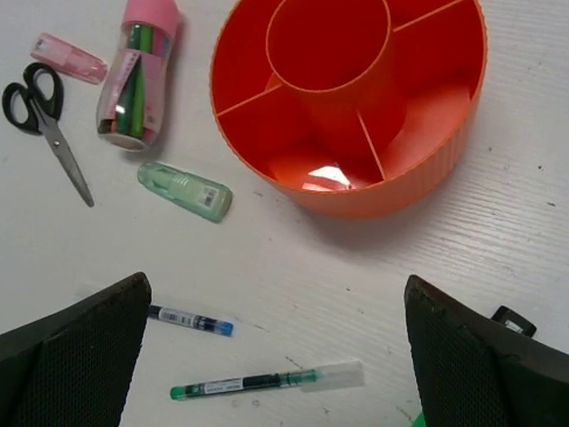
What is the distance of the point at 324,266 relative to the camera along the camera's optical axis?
0.32 m

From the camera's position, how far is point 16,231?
1.363ft

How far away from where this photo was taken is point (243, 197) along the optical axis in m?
0.35

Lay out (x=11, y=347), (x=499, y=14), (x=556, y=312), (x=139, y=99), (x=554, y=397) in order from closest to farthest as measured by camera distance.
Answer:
(x=554, y=397), (x=11, y=347), (x=556, y=312), (x=499, y=14), (x=139, y=99)

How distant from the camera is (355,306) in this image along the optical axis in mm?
305

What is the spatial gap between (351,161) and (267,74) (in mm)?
83

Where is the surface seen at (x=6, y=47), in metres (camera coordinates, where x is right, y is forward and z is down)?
(-0.279, 0.468, -0.167)

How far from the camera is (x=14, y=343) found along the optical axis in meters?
0.09

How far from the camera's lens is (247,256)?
1.110 ft

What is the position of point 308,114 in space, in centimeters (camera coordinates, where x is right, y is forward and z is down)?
(1.3, 25.0, -5.3)

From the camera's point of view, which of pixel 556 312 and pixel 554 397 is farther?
pixel 556 312

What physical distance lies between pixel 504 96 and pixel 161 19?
26.2cm

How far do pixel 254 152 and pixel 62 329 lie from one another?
0.684 ft

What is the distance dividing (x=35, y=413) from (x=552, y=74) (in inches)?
13.05

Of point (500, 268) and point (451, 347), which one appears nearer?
point (451, 347)

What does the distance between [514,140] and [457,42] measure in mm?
89

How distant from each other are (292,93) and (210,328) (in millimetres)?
187

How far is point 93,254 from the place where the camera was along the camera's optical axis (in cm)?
38.3

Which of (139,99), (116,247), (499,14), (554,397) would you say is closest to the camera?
(554,397)

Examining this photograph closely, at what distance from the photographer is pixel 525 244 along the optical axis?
0.917ft

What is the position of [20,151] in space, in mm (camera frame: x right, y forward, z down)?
(-247, 433, -58)

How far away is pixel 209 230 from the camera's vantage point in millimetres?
353

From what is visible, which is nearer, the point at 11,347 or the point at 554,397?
the point at 554,397
